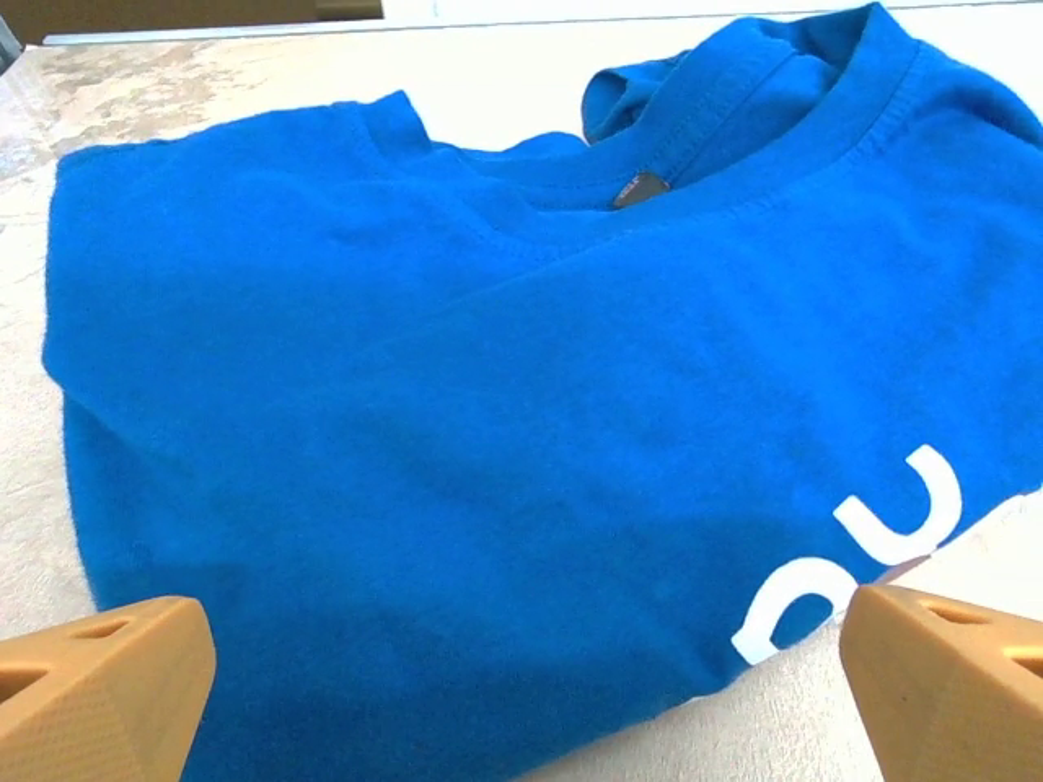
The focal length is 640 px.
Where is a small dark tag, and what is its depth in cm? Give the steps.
Pixel: (642, 183)
Endpoints: (617, 197), (660, 179)
Size in pixels = √((660 − 617)² + (197 − 179)²) = 47 px
Physical size ≈ 1.5 cm
Distance = focal length × physical size ÷ size in pixels = 640 × 1.5 ÷ 47 = 20.4 cm
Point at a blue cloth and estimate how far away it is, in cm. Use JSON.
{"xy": [486, 447], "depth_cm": 12.7}
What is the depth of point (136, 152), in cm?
15.6
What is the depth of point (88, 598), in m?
0.160
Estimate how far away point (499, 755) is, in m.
0.120
